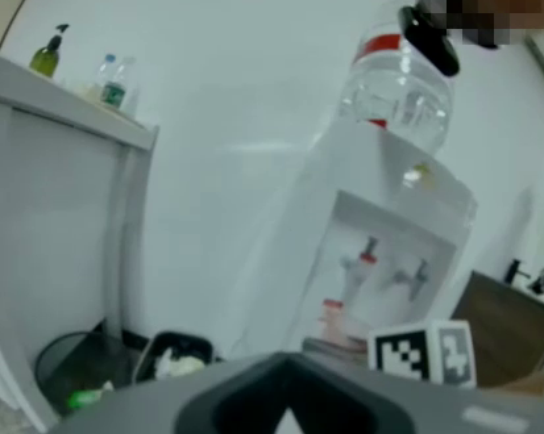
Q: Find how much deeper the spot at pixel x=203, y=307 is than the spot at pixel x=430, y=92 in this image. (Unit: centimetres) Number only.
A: 29.6
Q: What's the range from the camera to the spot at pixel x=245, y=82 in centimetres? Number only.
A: 54.3
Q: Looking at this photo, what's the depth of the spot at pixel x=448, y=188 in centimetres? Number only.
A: 24.7
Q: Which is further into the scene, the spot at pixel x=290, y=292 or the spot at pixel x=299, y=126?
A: spot at pixel x=299, y=126
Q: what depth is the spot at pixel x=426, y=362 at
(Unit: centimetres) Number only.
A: 10.1
